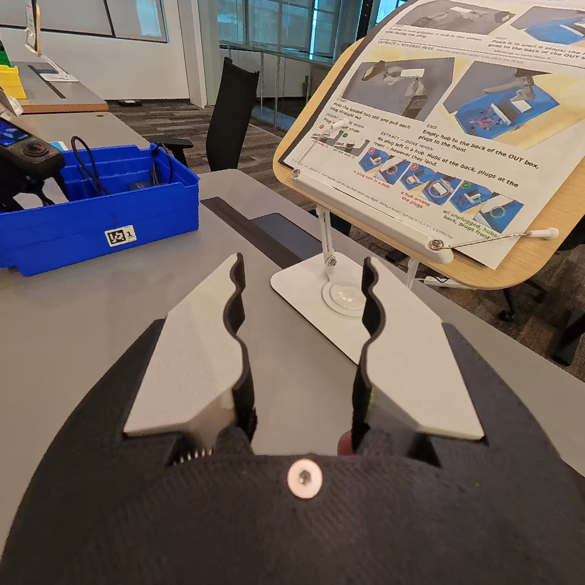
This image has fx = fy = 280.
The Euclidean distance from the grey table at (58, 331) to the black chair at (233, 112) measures 1.123 metres.
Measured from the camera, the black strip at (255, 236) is 0.559 metres away.
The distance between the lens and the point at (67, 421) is 0.065 metres.
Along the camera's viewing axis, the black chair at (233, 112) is 1.156 metres out.
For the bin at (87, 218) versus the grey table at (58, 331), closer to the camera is the grey table.
